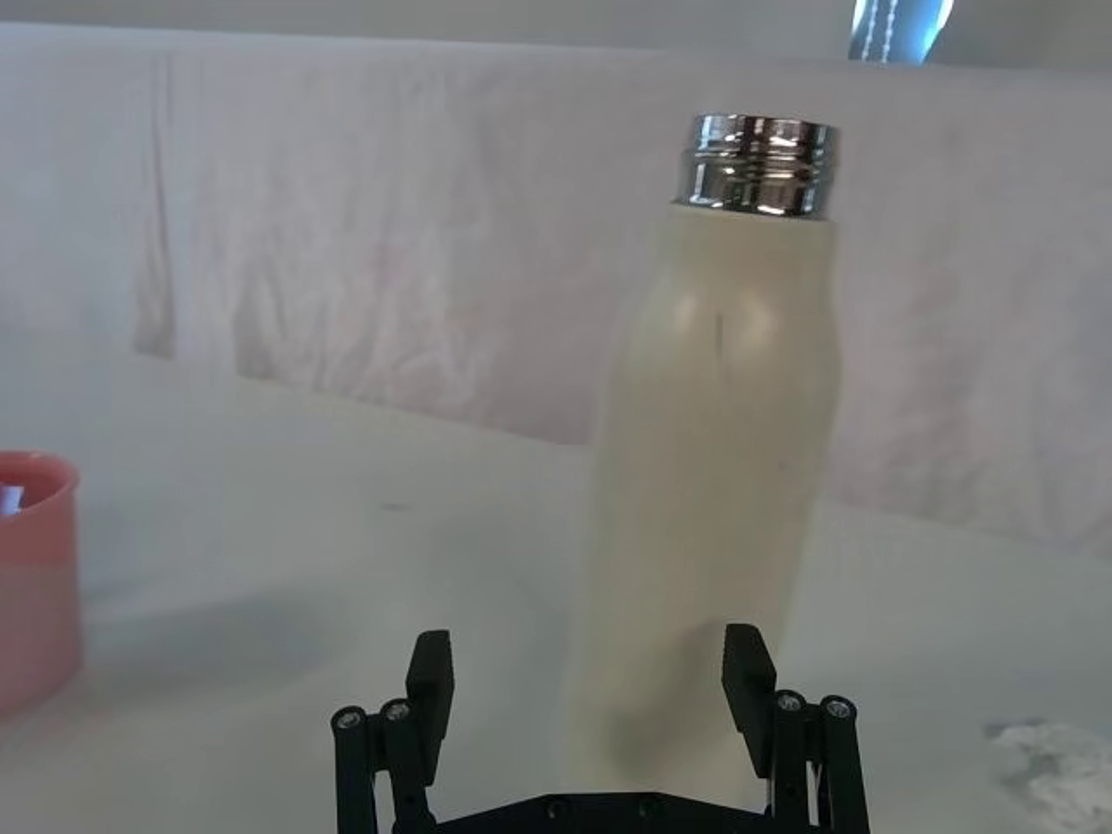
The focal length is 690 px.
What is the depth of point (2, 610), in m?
0.238
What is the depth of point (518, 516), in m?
0.444
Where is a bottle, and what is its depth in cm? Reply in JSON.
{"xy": [720, 398], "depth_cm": 16.8}
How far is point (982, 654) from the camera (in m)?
0.343
